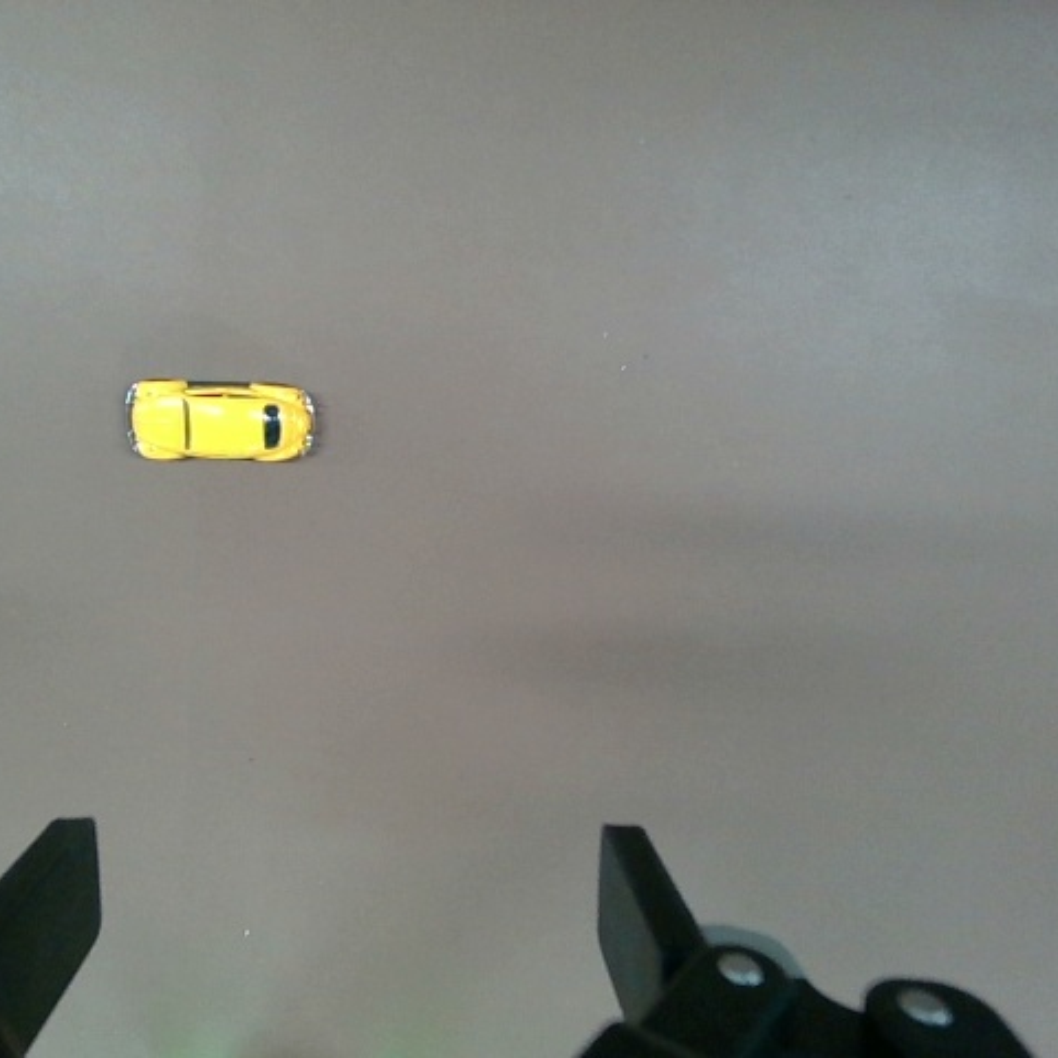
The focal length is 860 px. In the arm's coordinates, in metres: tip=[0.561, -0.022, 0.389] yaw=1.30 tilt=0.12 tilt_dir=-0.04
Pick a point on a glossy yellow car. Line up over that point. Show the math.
Glossy yellow car: pixel (179, 419)
Going straight down, the gripper lands at: (373, 487)
Offset right in the picture ≈ -0.112 m
Offset up in the picture ≈ 0.049 m
Picture right, in the arm's axes = (cos(yaw), sin(yaw)) = (cos(1.30), sin(1.30)) = (0.267, 0.964)
Picture up, in the arm's axes = (-sin(yaw), cos(yaw)) = (-0.964, 0.267)
Move = offset right × picture right + offset up × picture up = -0.112 × (0.267, 0.964) + 0.049 × (-0.964, 0.267) = (-0.077, -0.095) m
New position = tip + move = (0.561, -0.022) + (-0.077, -0.095) = (0.484, -0.117) m
Length of the move = √((-0.077)² + (-0.095)²) = 0.122 m
Lined up already (within 0.02 m)? 0.122 ≥ 0.02, so no
